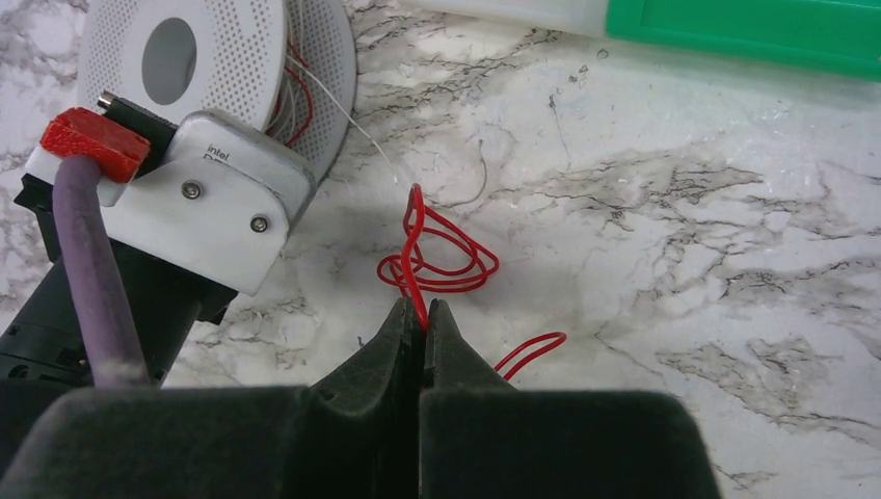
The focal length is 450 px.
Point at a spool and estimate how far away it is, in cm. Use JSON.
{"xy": [185, 56], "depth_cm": 29.9}
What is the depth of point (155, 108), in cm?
29.1
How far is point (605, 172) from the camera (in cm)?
24.2
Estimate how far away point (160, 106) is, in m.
0.290
